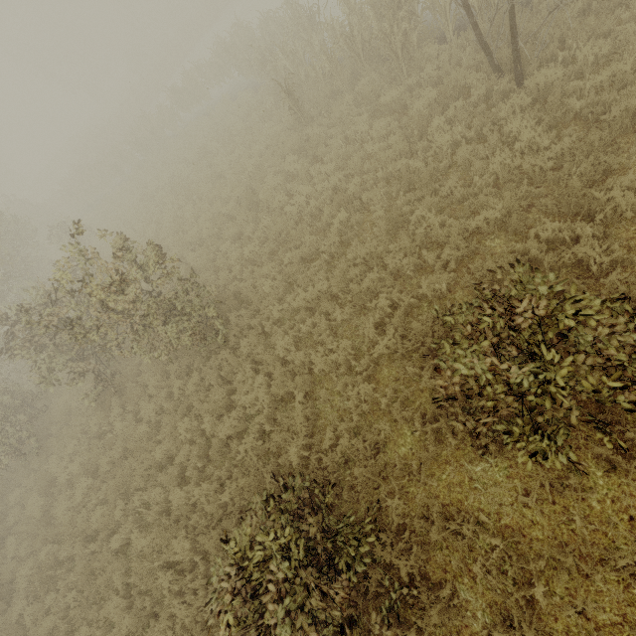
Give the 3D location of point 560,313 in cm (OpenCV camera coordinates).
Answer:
(233, -4, 305)

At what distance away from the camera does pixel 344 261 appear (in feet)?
24.5

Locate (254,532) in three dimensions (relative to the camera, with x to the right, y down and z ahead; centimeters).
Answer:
(-92, 311, 461)

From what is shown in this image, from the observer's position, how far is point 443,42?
9.70m

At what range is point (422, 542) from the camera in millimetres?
4801

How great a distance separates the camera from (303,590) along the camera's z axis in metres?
3.44

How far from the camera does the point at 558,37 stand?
7.18 metres

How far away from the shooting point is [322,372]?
690 cm

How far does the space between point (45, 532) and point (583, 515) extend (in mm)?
13374

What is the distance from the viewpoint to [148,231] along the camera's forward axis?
585 inches

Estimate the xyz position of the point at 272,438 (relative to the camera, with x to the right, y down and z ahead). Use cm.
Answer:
(-100, 266, 700)

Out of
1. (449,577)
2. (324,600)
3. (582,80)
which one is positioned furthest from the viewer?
(582,80)

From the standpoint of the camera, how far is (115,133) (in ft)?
97.3

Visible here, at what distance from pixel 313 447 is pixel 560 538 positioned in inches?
157

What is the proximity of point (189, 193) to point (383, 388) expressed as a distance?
1312cm

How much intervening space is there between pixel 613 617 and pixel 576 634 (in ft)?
1.47

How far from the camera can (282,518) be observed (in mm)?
3988

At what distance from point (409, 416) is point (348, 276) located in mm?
3338

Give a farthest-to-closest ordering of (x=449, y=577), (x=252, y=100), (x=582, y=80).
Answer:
1. (x=252, y=100)
2. (x=582, y=80)
3. (x=449, y=577)

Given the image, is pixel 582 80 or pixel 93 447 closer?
pixel 582 80

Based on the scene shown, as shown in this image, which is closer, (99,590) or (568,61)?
(568,61)

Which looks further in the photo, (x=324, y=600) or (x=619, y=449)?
(x=619, y=449)

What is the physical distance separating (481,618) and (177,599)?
18.3ft
